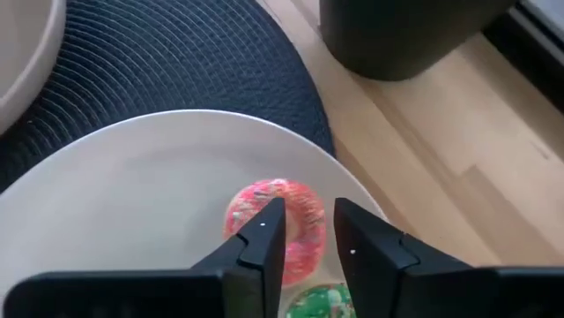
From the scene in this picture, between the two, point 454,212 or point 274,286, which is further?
point 454,212

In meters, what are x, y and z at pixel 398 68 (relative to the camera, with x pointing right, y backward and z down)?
(0.064, -0.162, -0.052)

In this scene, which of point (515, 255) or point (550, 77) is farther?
point (550, 77)

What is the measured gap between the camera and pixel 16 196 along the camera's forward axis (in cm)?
12.3

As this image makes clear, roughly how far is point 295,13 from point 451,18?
4.25 inches

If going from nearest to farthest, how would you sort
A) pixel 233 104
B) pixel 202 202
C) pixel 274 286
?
1. pixel 274 286
2. pixel 202 202
3. pixel 233 104

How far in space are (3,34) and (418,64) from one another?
243 millimetres

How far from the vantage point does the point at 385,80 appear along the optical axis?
0.586 feet

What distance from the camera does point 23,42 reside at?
0.545 feet

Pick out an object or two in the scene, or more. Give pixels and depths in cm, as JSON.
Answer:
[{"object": "green donut", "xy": [317, 303], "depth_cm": 12.0}, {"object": "black pot", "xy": [405, 35], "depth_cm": 13.2}, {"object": "pink donut", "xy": [294, 216], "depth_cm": 12.7}, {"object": "dark mat", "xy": [186, 61], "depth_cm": 17.4}, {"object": "white plate", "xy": [132, 177], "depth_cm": 14.3}]

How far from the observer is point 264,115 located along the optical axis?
0.165 metres

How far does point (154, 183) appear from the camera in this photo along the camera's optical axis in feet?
0.477

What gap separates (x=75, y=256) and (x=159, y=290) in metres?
0.132

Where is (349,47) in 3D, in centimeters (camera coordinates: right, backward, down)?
(3.6, -16.2, -6.4)

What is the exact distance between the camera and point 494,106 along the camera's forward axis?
7.06 inches

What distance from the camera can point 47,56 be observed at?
13.8 centimetres

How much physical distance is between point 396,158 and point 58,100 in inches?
7.77

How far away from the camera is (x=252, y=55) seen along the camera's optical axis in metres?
0.178
